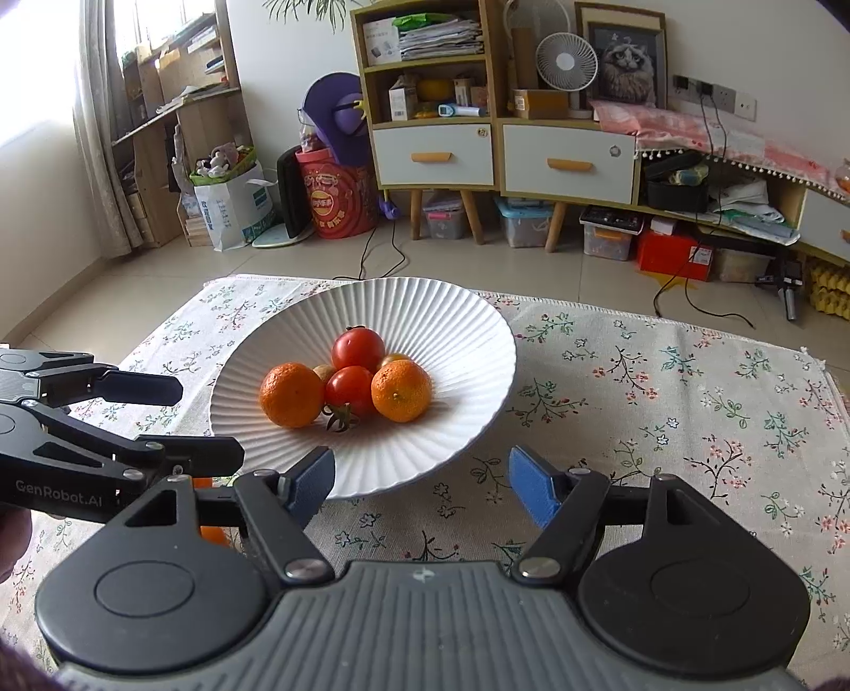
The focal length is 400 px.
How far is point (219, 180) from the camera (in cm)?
126.7
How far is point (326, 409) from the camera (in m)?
0.25
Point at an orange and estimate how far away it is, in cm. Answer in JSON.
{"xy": [399, 385], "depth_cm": 22.5}
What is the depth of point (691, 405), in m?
0.24
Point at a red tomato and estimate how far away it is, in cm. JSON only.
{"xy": [358, 346], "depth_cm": 26.9}
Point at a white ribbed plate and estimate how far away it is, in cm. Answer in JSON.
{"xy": [429, 320], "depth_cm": 30.0}
